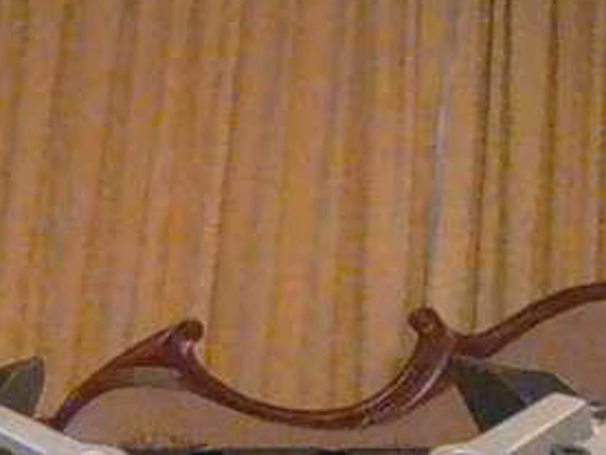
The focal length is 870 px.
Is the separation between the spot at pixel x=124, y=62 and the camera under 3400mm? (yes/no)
yes
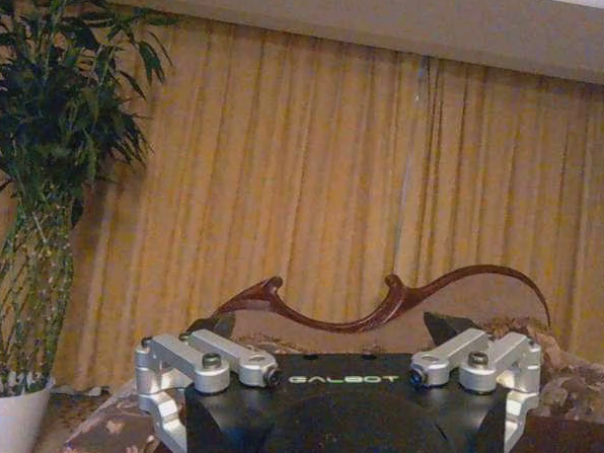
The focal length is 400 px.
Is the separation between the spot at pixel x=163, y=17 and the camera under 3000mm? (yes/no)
yes
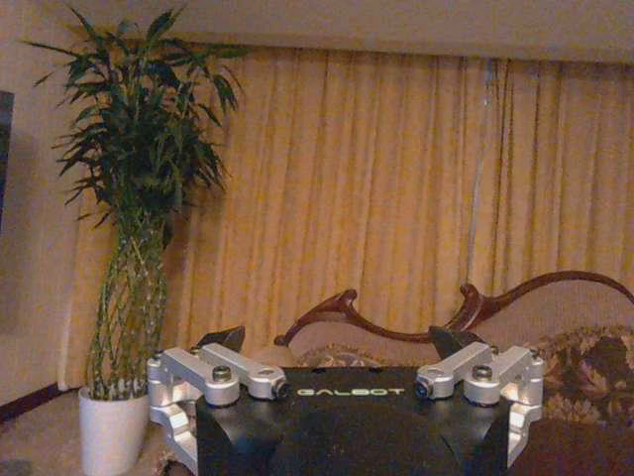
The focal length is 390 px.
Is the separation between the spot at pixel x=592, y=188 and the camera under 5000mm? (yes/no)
yes
